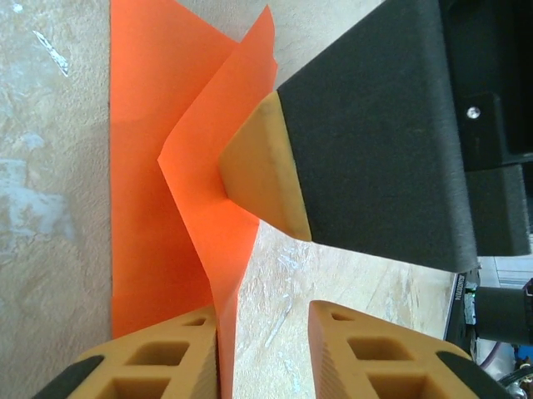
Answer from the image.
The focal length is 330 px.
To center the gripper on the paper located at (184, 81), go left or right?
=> left
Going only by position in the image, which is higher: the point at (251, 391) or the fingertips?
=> the fingertips
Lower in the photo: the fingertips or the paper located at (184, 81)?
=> the fingertips
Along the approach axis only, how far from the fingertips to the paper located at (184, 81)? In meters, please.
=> 0.058 meters
